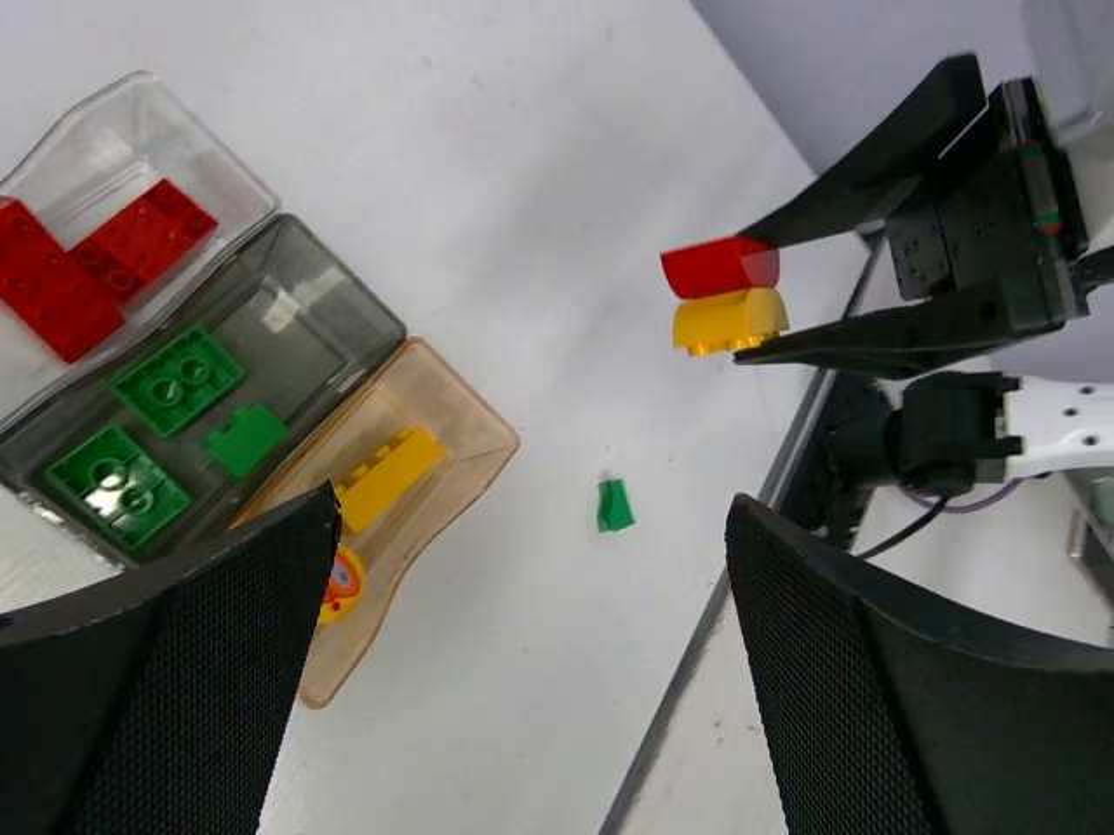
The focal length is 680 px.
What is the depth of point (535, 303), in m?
0.463
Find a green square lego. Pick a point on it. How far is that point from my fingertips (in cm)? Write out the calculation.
Where the fingertips would meet: pixel (527, 503), depth ≈ 14.9 cm
Green square lego: pixel (110, 477), depth ≈ 29.4 cm
Ahead = object depth - fingertip depth = 29.4 - 14.9 = 14.5 cm
Right of the fingertips ≈ -18.8 cm
Down from the fingertips ≈ 0.7 cm
Total distance = √(ahead² + right² + down²) = √(14.5² + (-18.8)² + 0.7²) = 23.8 cm
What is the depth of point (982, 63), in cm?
57.7
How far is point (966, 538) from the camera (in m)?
0.721
